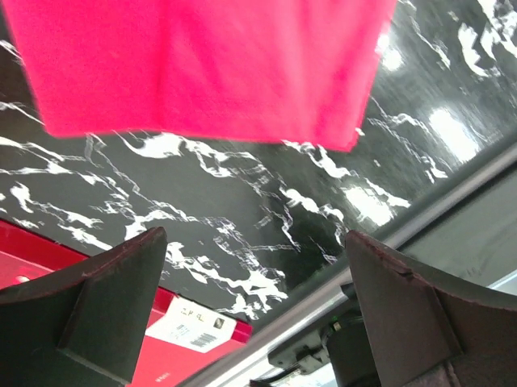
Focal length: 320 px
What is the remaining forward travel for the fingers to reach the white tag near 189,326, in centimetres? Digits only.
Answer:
1.5
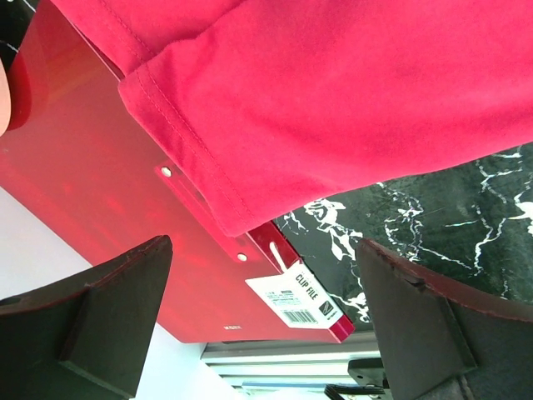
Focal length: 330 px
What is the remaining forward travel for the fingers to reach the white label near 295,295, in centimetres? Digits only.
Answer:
3.1
